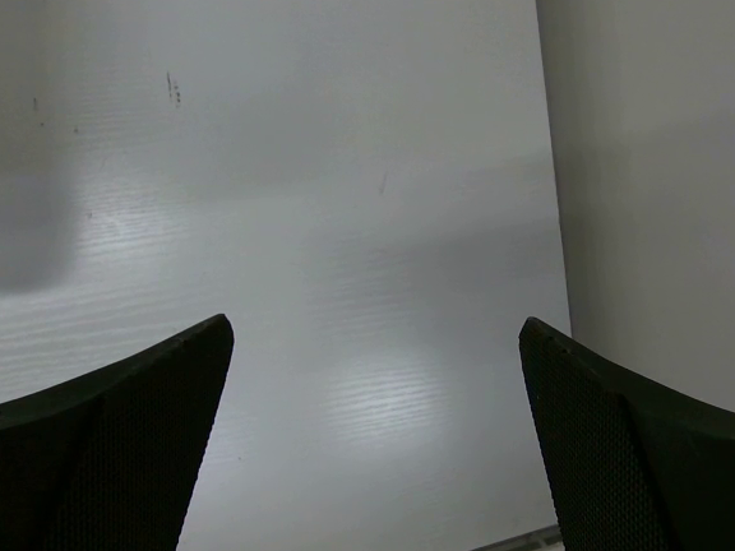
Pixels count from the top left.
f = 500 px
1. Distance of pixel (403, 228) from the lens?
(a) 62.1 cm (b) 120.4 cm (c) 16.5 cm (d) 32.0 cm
d
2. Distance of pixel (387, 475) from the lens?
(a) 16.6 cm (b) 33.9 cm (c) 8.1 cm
b
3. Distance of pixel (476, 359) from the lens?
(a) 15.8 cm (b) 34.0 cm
b
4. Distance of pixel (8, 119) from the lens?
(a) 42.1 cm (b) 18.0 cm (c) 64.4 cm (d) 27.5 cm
d
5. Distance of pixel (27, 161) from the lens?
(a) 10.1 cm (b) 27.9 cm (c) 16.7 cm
b
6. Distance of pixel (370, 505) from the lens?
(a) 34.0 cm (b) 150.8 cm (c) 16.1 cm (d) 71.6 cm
a
